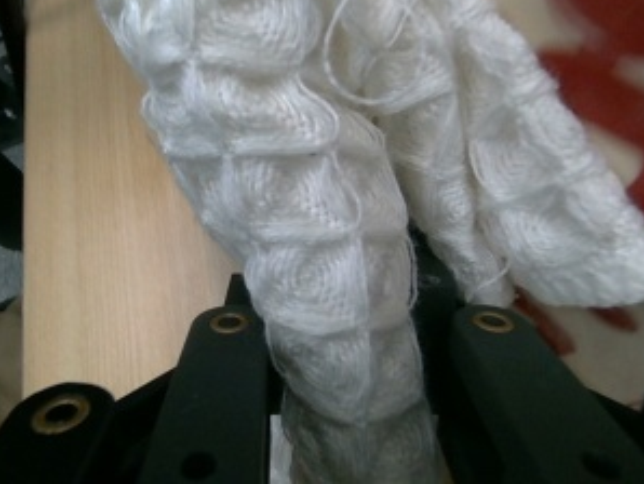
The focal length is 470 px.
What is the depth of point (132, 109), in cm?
20.7
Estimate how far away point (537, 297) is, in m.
0.09
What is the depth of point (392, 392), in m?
0.07
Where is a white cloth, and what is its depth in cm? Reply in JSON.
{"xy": [325, 204], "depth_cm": 6.8}
